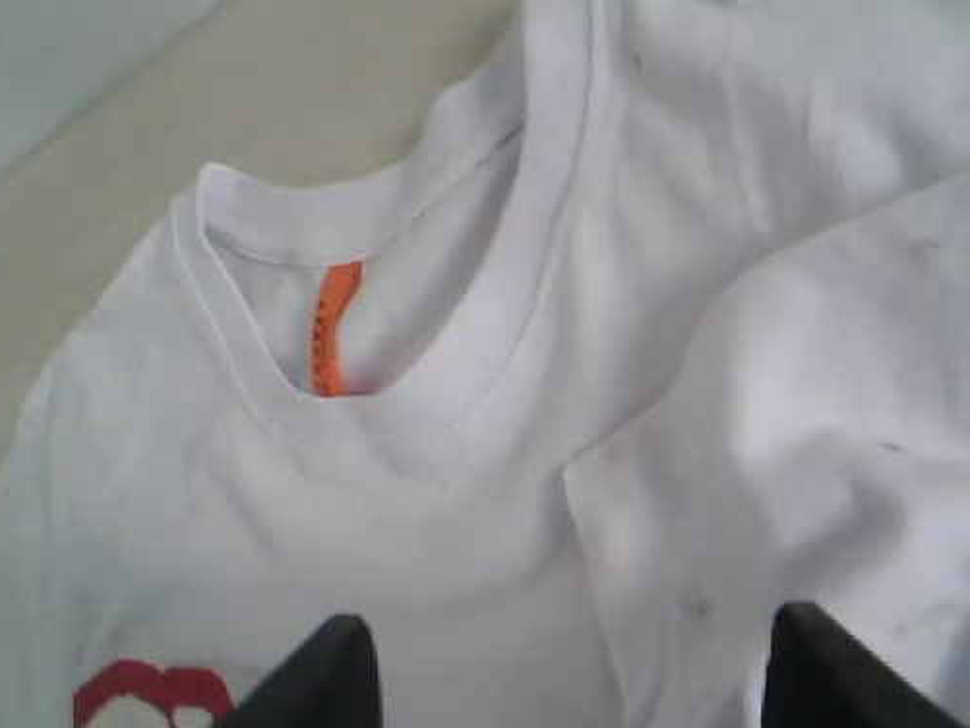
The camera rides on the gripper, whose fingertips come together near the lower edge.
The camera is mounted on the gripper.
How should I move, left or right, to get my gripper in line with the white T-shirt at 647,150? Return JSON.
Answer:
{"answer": "right"}
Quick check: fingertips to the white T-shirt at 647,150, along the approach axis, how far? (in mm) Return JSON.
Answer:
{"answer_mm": 97}
